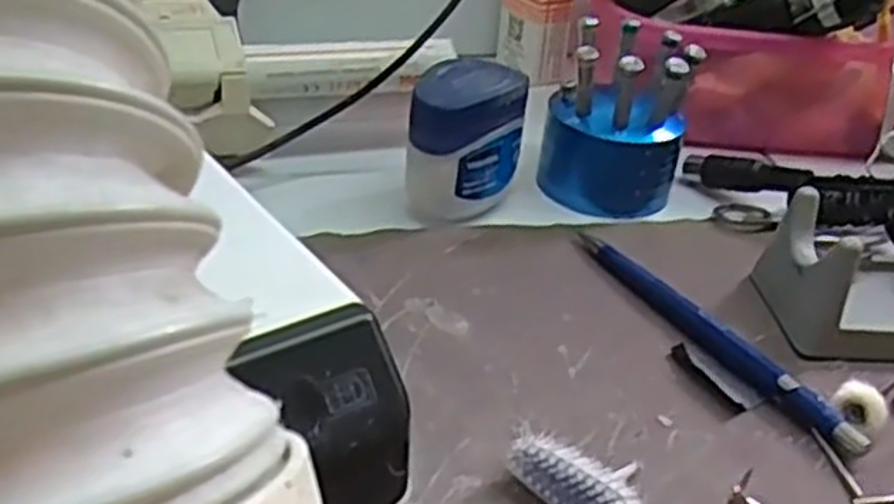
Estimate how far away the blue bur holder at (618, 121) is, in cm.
40.9
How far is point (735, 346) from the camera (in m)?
0.33
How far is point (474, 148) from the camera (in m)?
0.36
